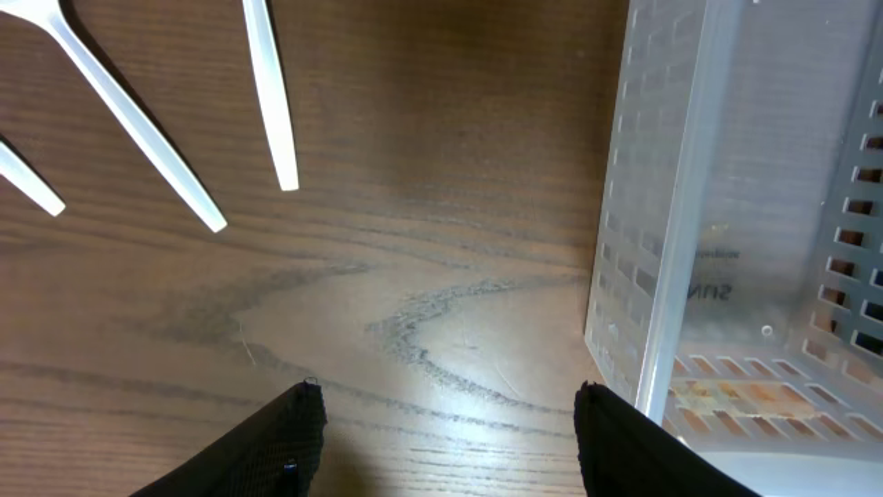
side-to-side offset of the spoon at (163, 160) from fingertips
[inches]
left: 4.9
What's the approach distance from the fingertips to the spoon at (163, 160) in inches?
4.8
What's the spacing between the jaw tips and the white handle at (17, 171) in inches?
8.8
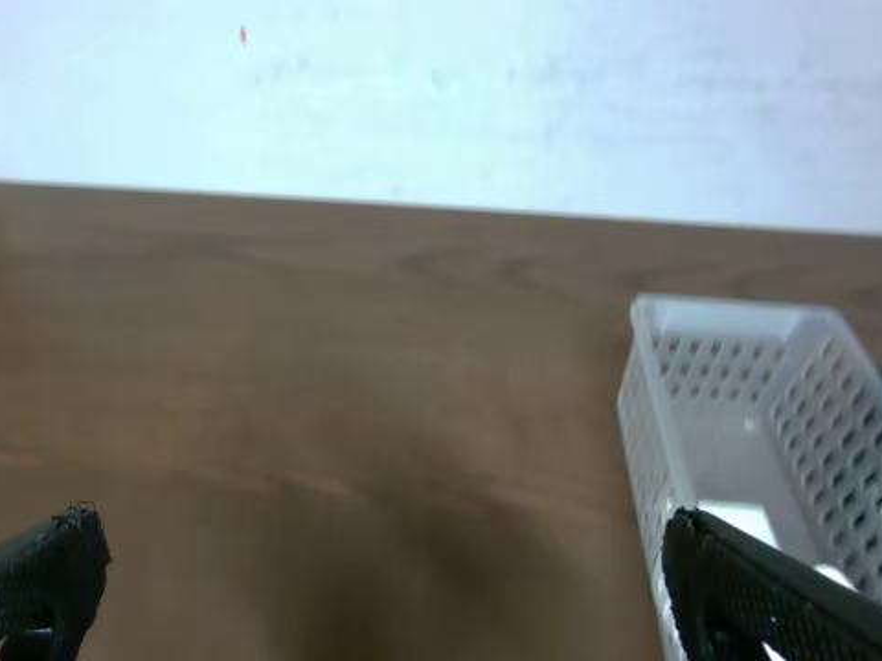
side-to-side offset of the white container at (767, 423) from fingertips
[inches]
right: 10.6
What's the approach distance from the fingertips to the white container at (767, 423) in inches?
10.7
